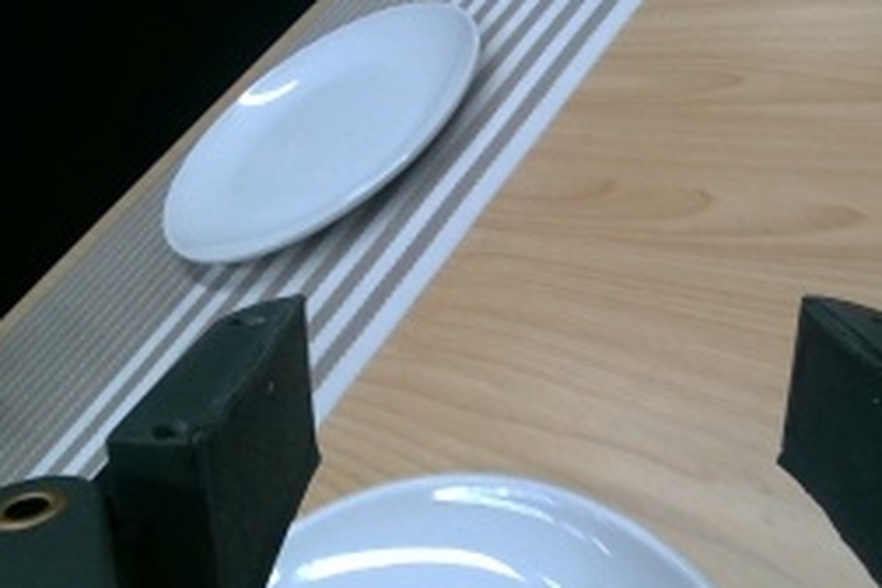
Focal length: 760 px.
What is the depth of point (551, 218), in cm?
29.6
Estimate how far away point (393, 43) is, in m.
0.459
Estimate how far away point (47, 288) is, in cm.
48.8
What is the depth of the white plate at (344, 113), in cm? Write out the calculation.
Real size: about 20.0 cm
Edges: (165, 236), (476, 28)
Size in the image = sqrt((476 - 165)^2 + (236 - 28)^2) = 374 px
Depth = focal length * real size / size in the image = 760 * 20.0 / 374 = 40.6 cm
